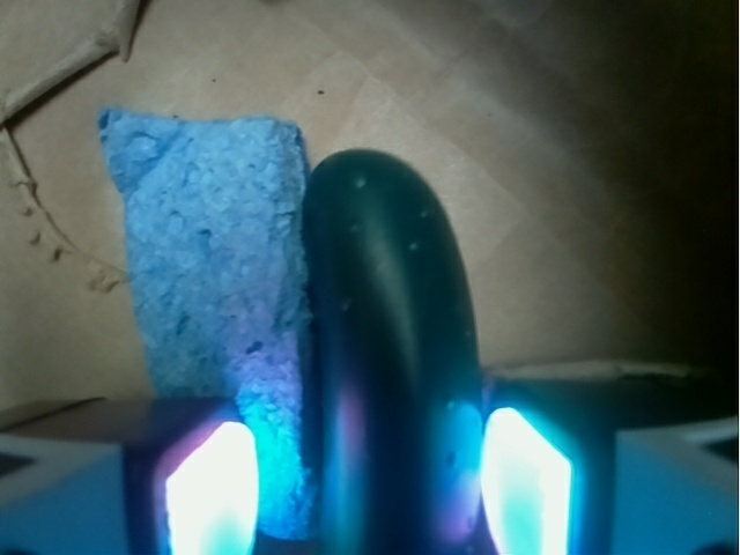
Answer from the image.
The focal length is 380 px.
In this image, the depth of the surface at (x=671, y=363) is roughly 0.091 m.
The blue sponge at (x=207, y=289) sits 0.070 m from the camera.
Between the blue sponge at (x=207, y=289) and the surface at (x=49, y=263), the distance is 0.042 m.
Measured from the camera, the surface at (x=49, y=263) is 0.080 m away.
